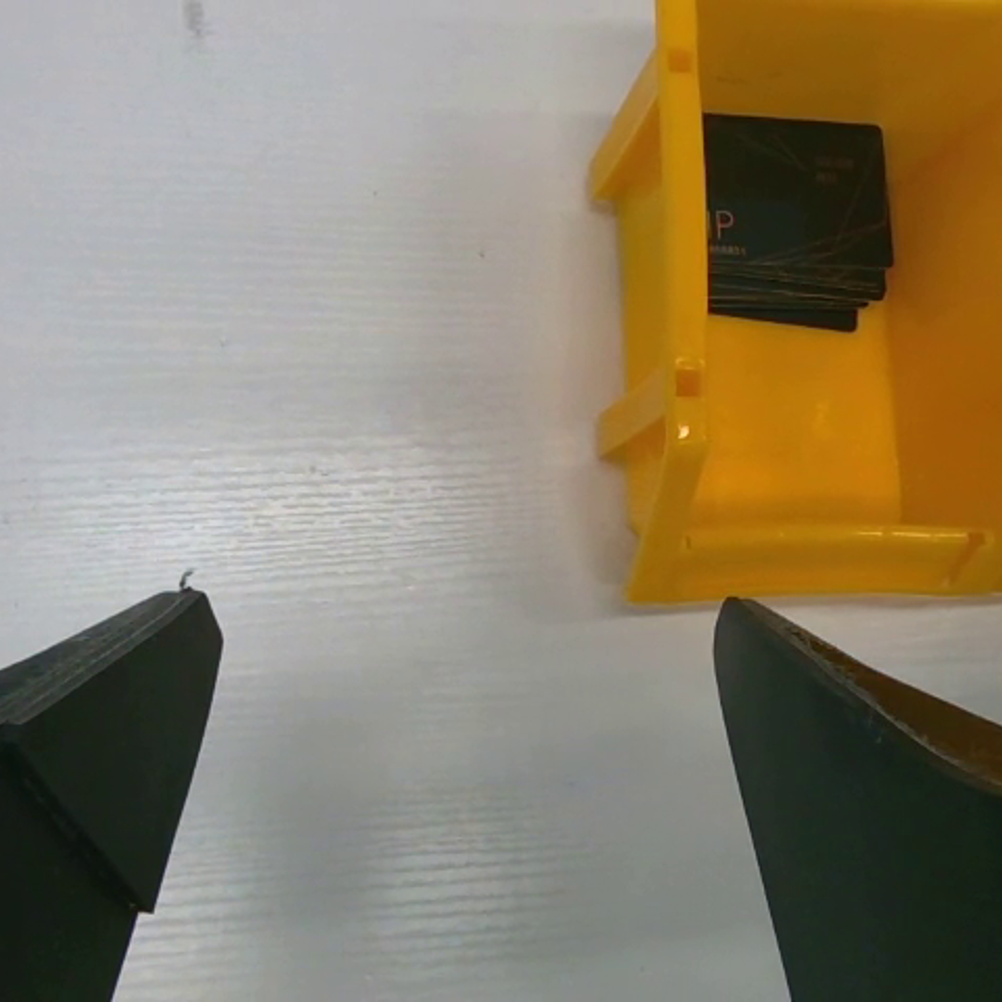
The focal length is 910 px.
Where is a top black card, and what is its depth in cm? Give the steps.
Location: (798, 193)
Edge pixels: (794, 122), (801, 266)
Size in the image = √((801 − 794)² + (266 − 122)²) = 144 px
Physical size ≈ 5.1 cm
Distance = focal length × physical size ÷ size in the image = 910 × 5.1 ÷ 144 = 32.2 cm
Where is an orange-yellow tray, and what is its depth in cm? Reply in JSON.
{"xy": [679, 397], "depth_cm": 23.0}
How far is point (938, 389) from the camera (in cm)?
29.7
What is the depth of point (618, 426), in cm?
27.9
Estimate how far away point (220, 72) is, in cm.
30.0
